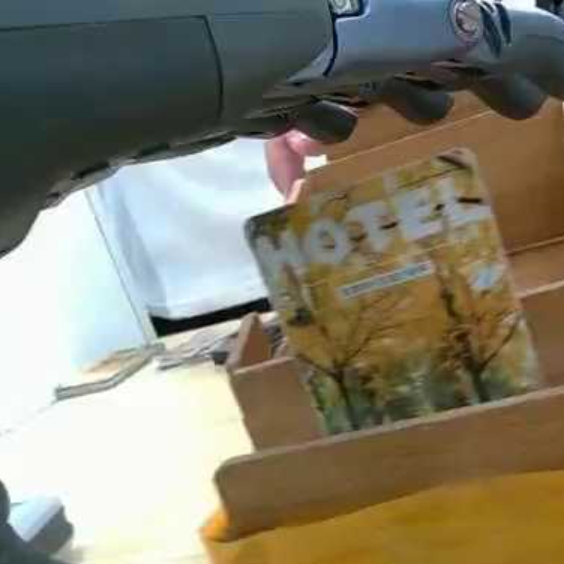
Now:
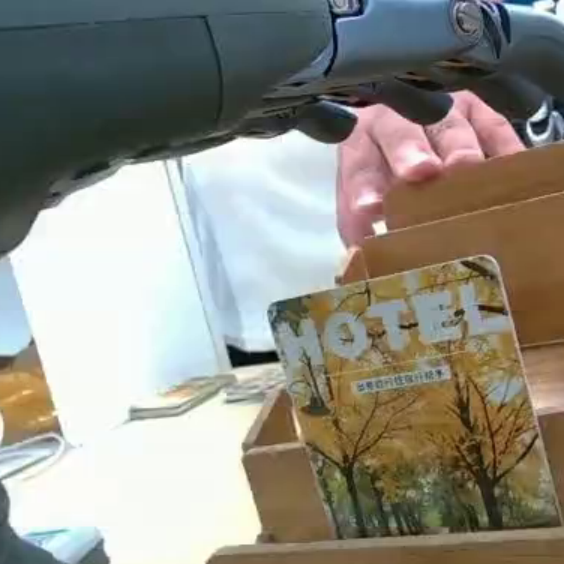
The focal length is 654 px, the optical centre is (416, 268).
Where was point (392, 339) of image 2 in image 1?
[374, 241]
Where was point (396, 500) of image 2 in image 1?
[389, 398]
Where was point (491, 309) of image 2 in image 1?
[469, 201]
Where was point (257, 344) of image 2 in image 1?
[183, 309]
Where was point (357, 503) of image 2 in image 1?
[351, 406]
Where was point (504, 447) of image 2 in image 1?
[490, 332]
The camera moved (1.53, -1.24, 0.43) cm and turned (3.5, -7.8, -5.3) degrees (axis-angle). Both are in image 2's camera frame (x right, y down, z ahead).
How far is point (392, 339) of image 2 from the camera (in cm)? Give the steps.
Match in image 1: (374, 241)
Lens distortion: small
With the camera's turn undone = (374, 241) rotated by (-3.5, 7.8, 5.3) degrees = (464, 281)
Disparity in x = 464 − 392 = 72 px
Pixels from centre = 464 − 416 = 48 px
Depth = (focal length × move right − pixels from centre × move ahead) ÷ disparity = (654 × 1.53 − 48 × 0.43) ÷ 72 = (1000.62 − 20.64) ÷ 72 = 979.98 ÷ 72 = 13.6 cm
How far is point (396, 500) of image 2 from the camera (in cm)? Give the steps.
Match in image 1: (389, 398)
Lens distortion: small
With the camera's turn undone = (389, 398) rotated by (-3.5, 7.8, 5.3) degrees = (464, 441)
Disparity in x = 464 − 396 = 68 px
Pixels from centre = 464 − 416 = 48 px
Depth = (focal length × move right − pixels from centre × move ahead) ÷ disparity = (654 × 1.53 − 48 × 0.43) ÷ 68 = (1000.62 − 20.64) ÷ 68 = 979.98 ÷ 68 = 14.4 cm
